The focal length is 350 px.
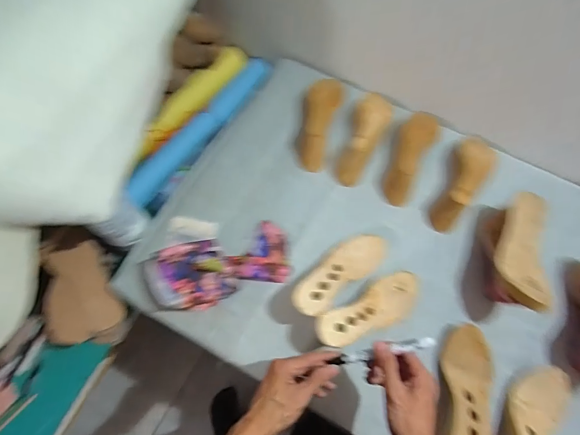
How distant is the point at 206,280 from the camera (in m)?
0.633

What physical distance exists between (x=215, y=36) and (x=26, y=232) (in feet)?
1.963

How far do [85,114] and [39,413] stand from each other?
0.646m

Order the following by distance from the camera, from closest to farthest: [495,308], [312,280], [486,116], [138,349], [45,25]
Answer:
1. [45,25]
2. [312,280]
3. [495,308]
4. [486,116]
5. [138,349]

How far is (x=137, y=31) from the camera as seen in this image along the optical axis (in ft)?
1.736

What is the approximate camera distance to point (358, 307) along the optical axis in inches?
25.06

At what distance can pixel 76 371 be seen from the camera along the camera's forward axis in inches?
29.75

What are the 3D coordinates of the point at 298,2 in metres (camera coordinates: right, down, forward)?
(0.023, -0.578, 0.944)

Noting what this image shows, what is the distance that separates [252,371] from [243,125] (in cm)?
51.8

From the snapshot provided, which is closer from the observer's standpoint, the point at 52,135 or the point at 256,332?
the point at 52,135

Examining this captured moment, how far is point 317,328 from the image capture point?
582 mm

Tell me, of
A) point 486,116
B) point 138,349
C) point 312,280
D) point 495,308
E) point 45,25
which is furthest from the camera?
point 138,349

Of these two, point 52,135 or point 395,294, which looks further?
point 395,294

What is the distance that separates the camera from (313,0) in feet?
3.075

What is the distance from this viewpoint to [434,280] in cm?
74.6

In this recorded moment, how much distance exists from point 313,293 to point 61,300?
508 mm

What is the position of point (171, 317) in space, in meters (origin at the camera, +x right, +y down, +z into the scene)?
(-0.222, 0.187, 0.657)

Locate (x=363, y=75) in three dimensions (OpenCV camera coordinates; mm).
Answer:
(224, -434, 1069)

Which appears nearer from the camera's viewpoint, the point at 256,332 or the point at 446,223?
the point at 256,332

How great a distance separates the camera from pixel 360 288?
0.671 m

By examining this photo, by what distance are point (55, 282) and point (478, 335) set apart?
2.724ft

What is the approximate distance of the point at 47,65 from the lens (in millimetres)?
442

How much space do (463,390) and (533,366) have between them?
0.155 m
